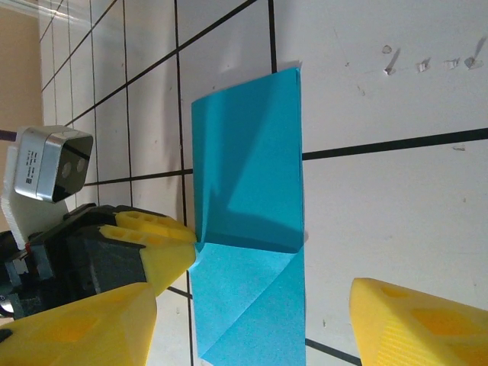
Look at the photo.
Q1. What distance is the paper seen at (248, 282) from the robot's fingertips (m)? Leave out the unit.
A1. 0.104

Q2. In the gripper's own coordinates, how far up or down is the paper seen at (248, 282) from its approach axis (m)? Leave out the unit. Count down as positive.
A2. 0.069

